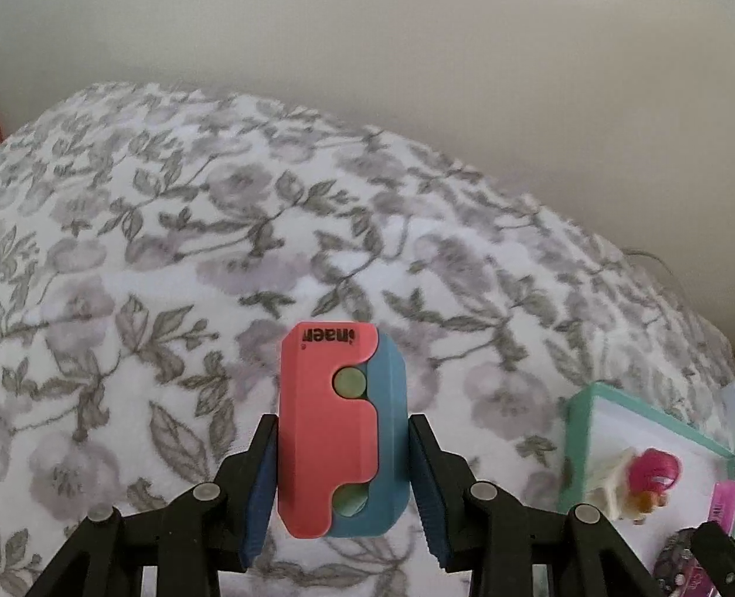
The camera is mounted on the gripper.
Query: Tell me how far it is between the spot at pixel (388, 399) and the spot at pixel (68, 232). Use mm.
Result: 323 mm.
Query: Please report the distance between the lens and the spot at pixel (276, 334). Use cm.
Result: 23.0 cm.
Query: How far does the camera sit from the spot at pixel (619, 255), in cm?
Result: 39.8 cm.
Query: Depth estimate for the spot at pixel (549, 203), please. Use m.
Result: 0.436 m.
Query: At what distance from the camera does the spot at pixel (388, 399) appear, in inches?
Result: 4.3 in.
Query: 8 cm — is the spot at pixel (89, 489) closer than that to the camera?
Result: Nope.
